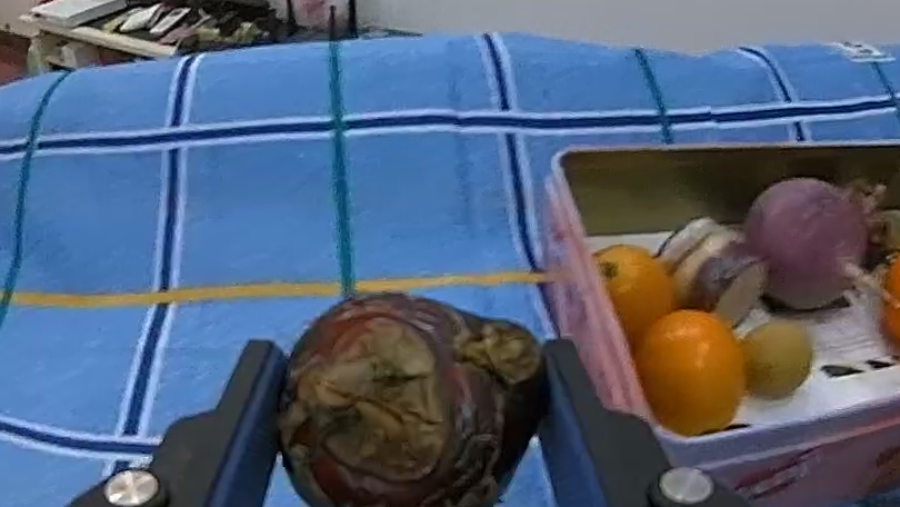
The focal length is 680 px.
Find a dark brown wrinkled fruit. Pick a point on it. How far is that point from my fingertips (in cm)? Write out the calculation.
Where the fingertips would meet: pixel (406, 364), depth ≈ 13.1 cm
Dark brown wrinkled fruit: pixel (411, 417), depth ≈ 9.9 cm
Forward = object depth - fingertip depth = 9.9 - 13.1 = -3.2 cm
Right of the fingertips ≈ 0.1 cm
Down from the fingertips ≈ 0.0 cm
Distance = √(forward² + right² + down²) = √((-3.2)² + 0.1² + 0.0²) = 3.2 cm
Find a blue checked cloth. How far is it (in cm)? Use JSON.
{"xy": [95, 227], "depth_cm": 29.1}
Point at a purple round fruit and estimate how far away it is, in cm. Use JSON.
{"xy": [806, 238], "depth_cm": 22.1}
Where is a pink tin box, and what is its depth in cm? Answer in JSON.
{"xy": [850, 428], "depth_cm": 14.6}
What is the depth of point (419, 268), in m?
0.282
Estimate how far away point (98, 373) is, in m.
0.234
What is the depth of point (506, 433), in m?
0.100
